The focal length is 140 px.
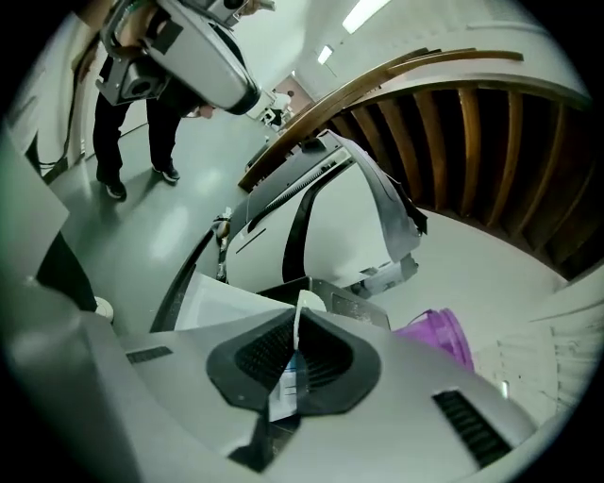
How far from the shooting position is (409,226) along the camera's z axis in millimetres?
385

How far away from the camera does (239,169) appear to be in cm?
153.6

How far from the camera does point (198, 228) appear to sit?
0.862 meters

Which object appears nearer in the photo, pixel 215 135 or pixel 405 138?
pixel 405 138

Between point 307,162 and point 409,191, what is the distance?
4.697ft

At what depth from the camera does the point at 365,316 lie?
1.035 feet

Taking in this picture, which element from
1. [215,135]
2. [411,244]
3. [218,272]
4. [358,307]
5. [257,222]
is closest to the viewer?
[358,307]

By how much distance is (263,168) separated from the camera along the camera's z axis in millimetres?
1327

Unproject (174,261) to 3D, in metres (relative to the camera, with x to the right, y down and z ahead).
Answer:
(-0.740, 0.127, 0.648)

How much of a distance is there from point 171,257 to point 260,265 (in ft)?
1.959

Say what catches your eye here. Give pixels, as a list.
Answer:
- white strip (280, 395)

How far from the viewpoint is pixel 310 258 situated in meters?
0.465

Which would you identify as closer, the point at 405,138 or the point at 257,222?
the point at 257,222

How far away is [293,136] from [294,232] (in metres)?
1.106

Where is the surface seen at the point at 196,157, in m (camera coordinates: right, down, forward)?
(-1.040, -0.812, 1.088)

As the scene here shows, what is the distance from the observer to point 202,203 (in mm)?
968

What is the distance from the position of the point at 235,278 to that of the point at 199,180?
984 millimetres

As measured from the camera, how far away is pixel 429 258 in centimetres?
113.1
